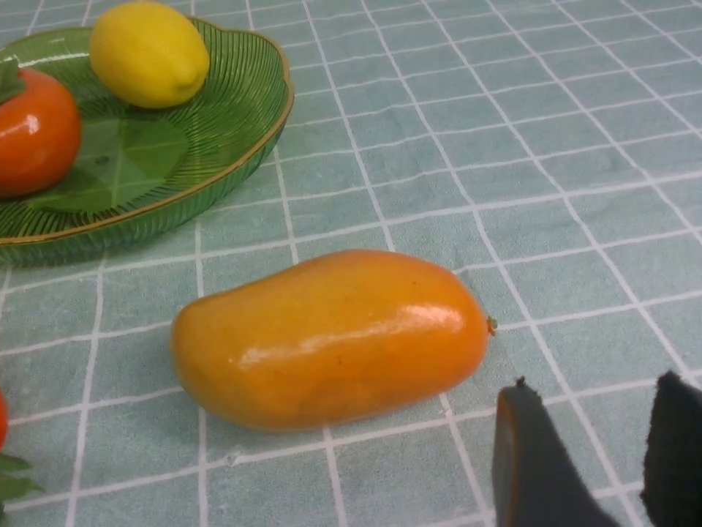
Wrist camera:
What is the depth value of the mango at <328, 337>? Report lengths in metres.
0.228 metres

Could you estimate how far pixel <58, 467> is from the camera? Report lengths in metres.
0.249 metres

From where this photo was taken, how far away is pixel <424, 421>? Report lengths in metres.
0.252 metres

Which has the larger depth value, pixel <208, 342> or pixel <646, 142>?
pixel <646, 142>

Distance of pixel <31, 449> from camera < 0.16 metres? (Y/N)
N

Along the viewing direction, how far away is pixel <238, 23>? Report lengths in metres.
0.566 metres

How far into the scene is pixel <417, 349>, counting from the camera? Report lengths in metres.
0.231 metres

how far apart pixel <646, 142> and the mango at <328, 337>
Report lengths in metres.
0.250 metres

